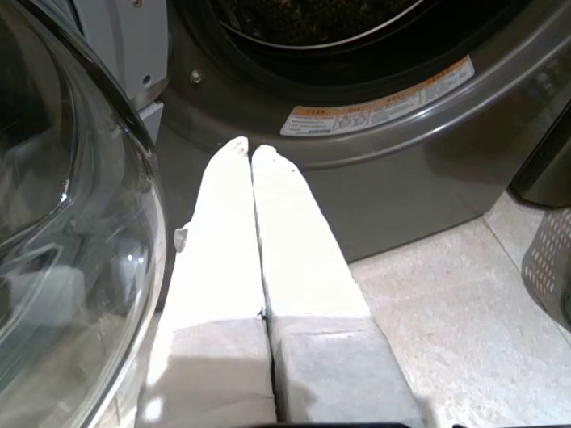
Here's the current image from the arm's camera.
Quick one: point (x=376, y=154) or point (x=207, y=100), which is farther out from the camera?
=> point (x=376, y=154)
Looking at this photo, is point (x=184, y=92) farther from the camera than point (x=510, y=51)? (Y/N)
=> N
Report the point-to-point distance between point (x=480, y=347) and point (x=368, y=77). In inches, please.
=> 17.6
What depth would a depth sensor at the camera report for point (x=480, y=347)? In inches, please.
=> 32.2
How far do you reckon point (x=464, y=83) is from point (x=184, y=92)? In inches, please.
=> 13.4
